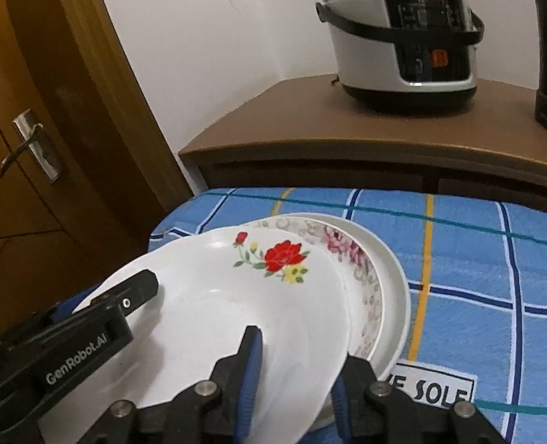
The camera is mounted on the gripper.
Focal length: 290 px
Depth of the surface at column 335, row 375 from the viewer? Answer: 8.4cm
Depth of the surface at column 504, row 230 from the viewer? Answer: 19.8cm
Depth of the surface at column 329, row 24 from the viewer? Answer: 30.5cm
